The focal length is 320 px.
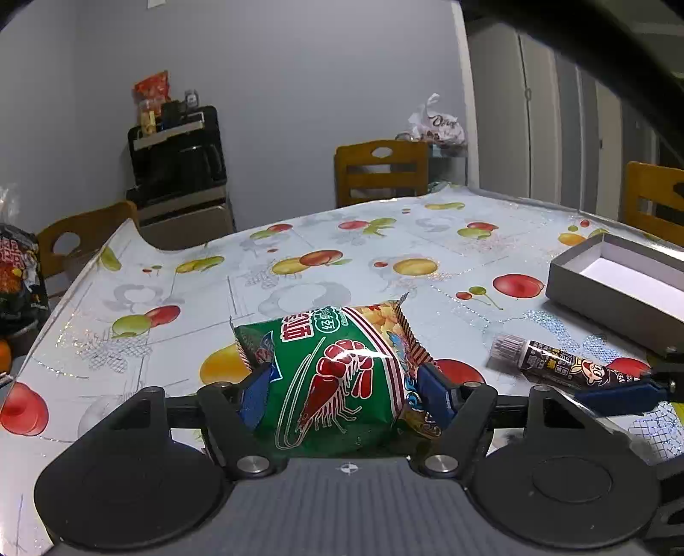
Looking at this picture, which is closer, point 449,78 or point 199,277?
point 199,277

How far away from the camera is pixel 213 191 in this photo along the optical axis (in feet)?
3.315

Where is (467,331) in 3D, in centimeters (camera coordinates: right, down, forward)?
(10.2, 3.4, 26.1)

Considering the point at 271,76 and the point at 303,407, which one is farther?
the point at 271,76

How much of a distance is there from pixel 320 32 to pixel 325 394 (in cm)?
163.8

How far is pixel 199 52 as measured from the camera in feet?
3.344

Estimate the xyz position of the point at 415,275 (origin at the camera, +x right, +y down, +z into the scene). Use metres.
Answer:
(0.078, -0.019, 0.371)

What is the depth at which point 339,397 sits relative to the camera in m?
0.133

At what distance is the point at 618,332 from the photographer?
20.9cm

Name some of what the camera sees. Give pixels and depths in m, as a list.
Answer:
- green prawn cracker bag [338, 377]: 0.135 m

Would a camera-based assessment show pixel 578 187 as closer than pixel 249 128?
No

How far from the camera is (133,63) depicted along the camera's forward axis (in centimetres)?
92.0

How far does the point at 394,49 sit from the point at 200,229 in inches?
51.09

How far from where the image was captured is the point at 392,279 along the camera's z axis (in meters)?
0.369

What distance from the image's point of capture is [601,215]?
8.279 ft

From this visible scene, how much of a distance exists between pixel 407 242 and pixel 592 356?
320 mm

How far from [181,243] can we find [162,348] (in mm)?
824

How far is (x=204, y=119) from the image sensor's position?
3.612 feet
